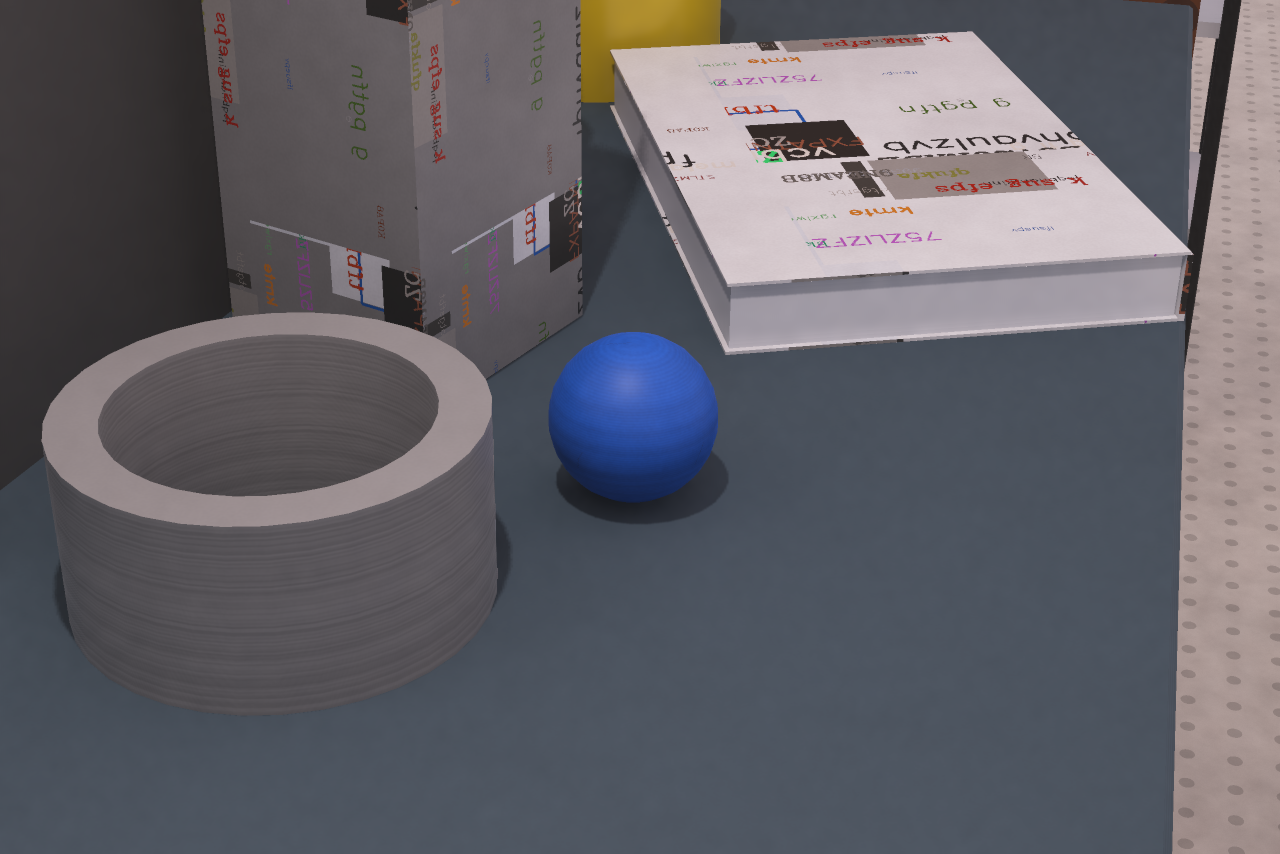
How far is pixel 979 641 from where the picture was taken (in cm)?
47.0

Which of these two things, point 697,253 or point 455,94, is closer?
point 455,94

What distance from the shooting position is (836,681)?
456 millimetres

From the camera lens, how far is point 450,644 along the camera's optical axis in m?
0.461

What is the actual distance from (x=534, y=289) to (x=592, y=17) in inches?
8.10

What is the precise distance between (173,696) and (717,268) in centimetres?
22.7

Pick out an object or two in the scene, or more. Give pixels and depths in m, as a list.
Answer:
- book (884, 195): 0.641 m
- ball (633, 417): 0.496 m

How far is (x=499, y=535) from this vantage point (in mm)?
508

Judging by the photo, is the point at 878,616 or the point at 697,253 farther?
the point at 697,253

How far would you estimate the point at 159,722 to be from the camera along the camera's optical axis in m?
0.442

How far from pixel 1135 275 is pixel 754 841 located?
267 mm

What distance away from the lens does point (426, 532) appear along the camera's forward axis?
1.448ft

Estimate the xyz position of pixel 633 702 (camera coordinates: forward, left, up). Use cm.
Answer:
(44.9, 0.1, -6.0)

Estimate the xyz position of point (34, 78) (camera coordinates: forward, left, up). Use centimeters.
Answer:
(50.8, 15.0, 8.6)

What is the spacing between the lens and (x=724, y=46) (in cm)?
76.4

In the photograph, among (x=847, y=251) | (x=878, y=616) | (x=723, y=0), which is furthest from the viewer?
(x=723, y=0)

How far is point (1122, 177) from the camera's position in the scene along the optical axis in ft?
2.347

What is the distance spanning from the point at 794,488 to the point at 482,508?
101mm
